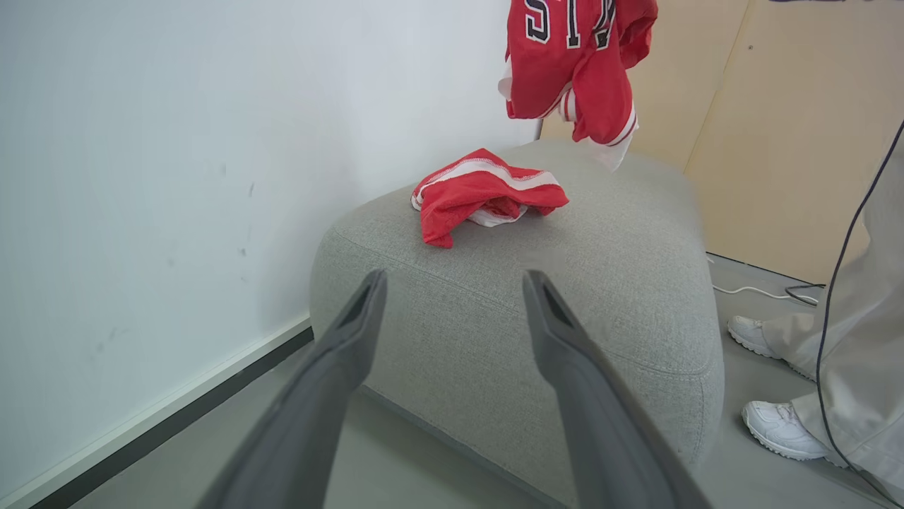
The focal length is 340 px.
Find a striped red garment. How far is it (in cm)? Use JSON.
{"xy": [487, 196], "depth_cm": 41.7}
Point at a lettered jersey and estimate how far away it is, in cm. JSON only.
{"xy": [571, 56], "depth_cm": 32.5}
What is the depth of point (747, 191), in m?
1.30
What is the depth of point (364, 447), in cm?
53.9
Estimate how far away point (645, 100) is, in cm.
133.0
